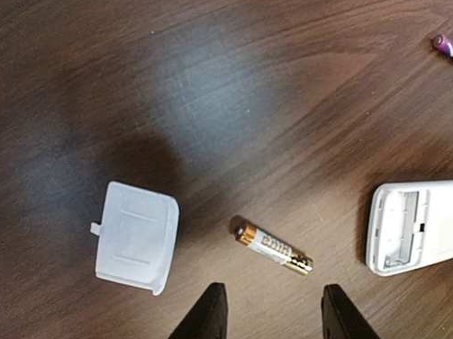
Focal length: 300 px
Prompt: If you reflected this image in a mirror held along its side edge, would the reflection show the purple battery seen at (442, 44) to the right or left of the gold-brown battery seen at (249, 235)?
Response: Left

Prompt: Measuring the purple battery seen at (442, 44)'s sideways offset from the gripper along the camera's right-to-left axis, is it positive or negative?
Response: Negative

